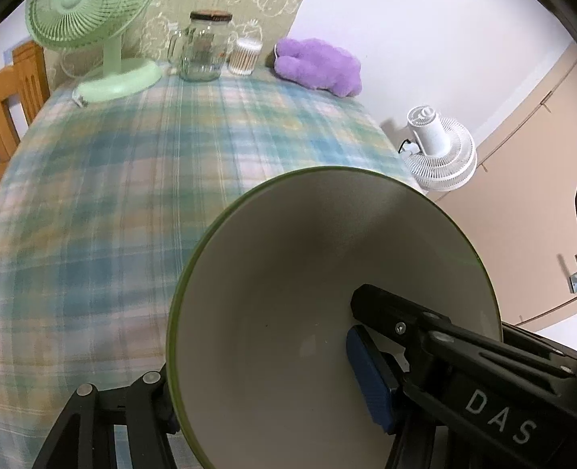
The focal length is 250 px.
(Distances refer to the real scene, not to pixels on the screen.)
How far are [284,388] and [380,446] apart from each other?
58mm

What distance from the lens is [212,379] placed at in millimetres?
62

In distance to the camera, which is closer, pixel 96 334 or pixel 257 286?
pixel 257 286

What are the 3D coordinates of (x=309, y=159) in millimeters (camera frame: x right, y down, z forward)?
(31, -108, 343)

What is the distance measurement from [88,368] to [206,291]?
173mm

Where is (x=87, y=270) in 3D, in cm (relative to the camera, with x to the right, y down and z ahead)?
(-17.9, 2.7, 16.5)

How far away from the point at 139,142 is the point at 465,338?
13.73 inches

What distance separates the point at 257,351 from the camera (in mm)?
90

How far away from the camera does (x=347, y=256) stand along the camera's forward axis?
4.43 inches

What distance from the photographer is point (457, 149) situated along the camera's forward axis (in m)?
0.611

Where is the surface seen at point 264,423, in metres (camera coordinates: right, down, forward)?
(-0.009, 0.071, 0.073)

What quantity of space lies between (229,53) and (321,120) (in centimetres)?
25.8

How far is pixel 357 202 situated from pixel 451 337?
63 mm

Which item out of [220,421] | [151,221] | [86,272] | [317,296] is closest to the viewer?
[220,421]

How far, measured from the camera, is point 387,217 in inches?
3.98

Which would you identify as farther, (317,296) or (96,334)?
(96,334)

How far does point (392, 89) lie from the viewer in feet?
2.097

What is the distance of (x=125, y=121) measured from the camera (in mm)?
268

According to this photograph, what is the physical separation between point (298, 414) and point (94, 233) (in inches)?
9.09

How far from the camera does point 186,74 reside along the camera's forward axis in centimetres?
34.8

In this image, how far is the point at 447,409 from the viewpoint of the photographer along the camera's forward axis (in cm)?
3.5

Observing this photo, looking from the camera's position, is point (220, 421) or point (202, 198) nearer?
point (220, 421)

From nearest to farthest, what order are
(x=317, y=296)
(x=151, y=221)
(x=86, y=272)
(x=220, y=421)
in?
1. (x=220, y=421)
2. (x=317, y=296)
3. (x=86, y=272)
4. (x=151, y=221)
